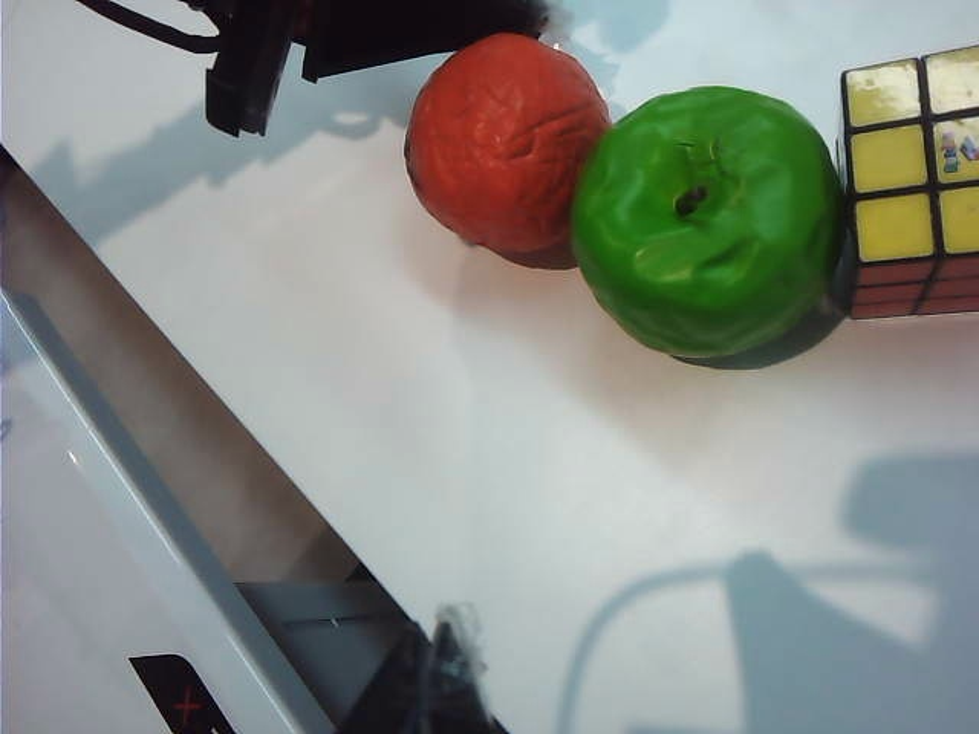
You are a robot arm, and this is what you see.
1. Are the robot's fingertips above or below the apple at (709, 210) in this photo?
The robot's fingertips appear below the apple at (709, 210) in the photo.
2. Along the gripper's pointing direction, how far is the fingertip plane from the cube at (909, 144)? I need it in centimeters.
About 12.3 centimeters.
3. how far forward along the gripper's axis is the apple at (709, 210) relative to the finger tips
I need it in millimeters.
That'd be 119 millimeters.
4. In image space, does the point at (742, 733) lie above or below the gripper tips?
The point at (742, 733) appears below the gripper tips in the photo.
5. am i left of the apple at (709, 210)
yes
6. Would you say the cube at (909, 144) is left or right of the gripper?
The answer is right.
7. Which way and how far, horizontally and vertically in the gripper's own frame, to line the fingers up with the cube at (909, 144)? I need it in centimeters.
It's 11.2 centimeters right and 3.6 centimeters up in the gripper's frame.
